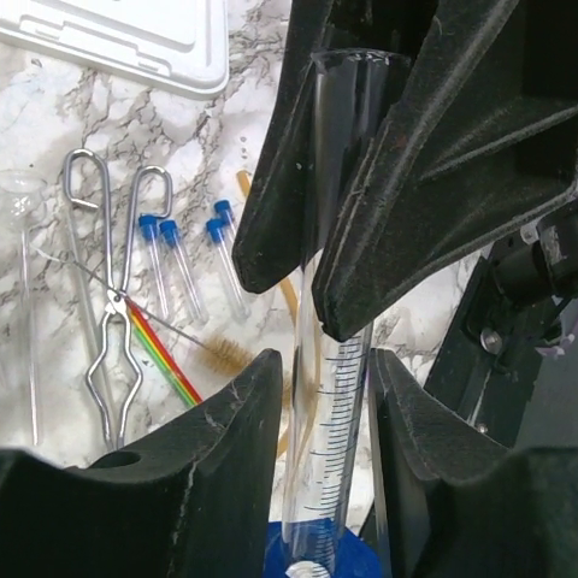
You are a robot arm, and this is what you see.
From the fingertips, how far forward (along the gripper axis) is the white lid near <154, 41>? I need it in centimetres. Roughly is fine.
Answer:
37
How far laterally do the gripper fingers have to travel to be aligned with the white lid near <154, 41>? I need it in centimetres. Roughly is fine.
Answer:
left 16
